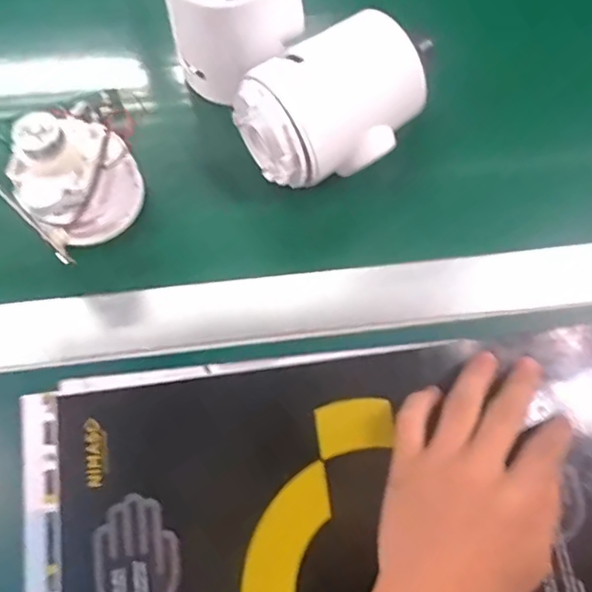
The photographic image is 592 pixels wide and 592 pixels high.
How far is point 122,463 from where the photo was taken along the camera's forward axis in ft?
1.76

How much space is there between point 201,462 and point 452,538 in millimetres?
331

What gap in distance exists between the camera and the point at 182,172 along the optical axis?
0.41m

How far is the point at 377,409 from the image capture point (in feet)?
1.12

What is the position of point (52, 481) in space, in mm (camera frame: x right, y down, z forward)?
(-134, 102, 331)

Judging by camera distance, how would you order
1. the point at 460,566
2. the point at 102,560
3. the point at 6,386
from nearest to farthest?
the point at 460,566 < the point at 102,560 < the point at 6,386

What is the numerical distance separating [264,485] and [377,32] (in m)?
0.43

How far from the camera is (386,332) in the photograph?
371 mm

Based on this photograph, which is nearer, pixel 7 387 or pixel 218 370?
pixel 218 370

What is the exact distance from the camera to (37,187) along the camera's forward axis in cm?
32.6

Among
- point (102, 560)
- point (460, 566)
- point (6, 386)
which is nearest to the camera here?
point (460, 566)

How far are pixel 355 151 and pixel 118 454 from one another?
0.35m

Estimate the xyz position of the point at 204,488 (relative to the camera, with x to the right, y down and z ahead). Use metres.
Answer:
(-0.086, 0.183, 0.567)

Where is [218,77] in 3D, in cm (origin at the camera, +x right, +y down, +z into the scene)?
(-5.2, -14.7, 38.9)

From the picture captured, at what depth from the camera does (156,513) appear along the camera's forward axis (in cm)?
33.1

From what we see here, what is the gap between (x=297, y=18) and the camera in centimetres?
37.6

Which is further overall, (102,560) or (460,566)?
(102,560)

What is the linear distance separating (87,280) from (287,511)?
194 millimetres

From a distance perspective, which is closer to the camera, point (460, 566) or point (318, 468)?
point (460, 566)

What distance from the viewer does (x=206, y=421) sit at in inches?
22.56

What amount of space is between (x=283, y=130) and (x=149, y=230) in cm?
12.6

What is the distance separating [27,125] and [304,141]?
0.15 m

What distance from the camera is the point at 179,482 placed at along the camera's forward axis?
1.830 ft
